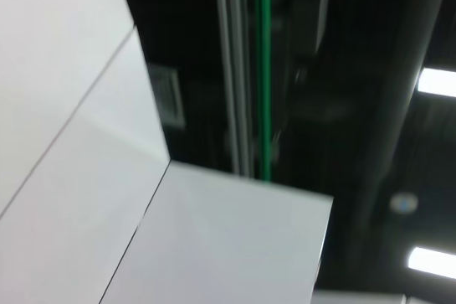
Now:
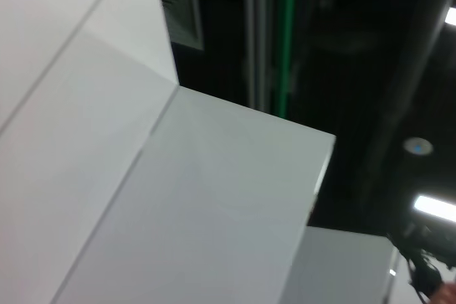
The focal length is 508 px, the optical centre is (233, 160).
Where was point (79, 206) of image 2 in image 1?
[76, 298]
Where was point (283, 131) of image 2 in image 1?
[280, 200]
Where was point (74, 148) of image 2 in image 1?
[70, 237]
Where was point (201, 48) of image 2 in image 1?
[182, 124]
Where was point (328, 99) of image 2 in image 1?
[311, 164]
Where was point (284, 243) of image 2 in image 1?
out of view
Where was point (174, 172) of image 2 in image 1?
[173, 252]
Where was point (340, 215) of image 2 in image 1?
[334, 280]
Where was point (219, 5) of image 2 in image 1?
[198, 82]
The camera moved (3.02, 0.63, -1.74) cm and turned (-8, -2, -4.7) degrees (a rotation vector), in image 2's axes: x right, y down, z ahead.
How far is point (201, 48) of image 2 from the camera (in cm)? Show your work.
Match in image 1: (182, 124)
Lens distortion: small
Without the rotation = (182, 124) rotated by (8, 2, 4.7) degrees = (205, 48)
Shift in x = 205 − 201 = 4 px, too small to triangulate
Estimated depth ≈ 319.7 cm
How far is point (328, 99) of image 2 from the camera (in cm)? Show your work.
Match in image 1: (311, 164)
Lens distortion: small
Without the rotation = (311, 164) rotated by (8, 2, 4.7) degrees = (332, 100)
Shift in x = 332 − 328 = 4 px, too small to triangulate
Estimated depth ≈ 349.8 cm
